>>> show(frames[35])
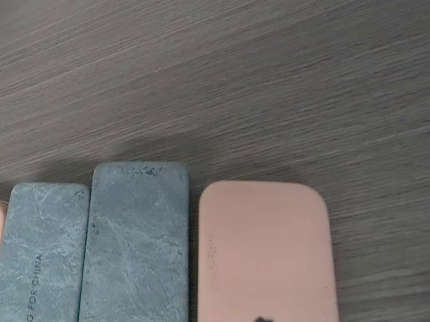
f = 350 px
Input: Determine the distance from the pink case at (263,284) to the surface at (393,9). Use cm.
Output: Roughly 20.3 cm in a straight line.
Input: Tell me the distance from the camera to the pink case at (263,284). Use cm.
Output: That's 20.9 cm.
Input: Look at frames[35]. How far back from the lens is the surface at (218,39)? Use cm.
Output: Around 29.3 cm.
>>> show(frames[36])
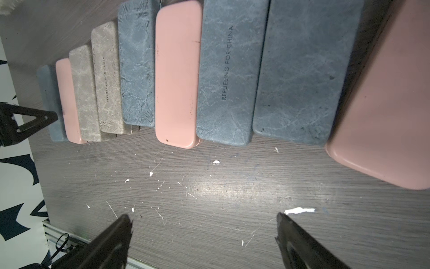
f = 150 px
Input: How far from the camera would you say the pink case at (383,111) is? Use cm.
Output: That's 11.2 cm.
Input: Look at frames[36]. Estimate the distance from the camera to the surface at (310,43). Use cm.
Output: 12.4 cm.
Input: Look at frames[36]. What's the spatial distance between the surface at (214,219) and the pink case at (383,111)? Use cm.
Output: approx 22.2 cm
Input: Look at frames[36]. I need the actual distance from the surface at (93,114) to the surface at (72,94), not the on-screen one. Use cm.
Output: Approximately 8.1 cm.
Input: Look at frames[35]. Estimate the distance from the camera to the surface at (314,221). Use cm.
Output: I'd estimate 21.8 cm.
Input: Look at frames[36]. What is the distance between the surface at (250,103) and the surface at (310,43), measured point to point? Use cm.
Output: It's about 6.5 cm.
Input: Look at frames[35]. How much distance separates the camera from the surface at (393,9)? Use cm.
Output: About 29.0 cm.
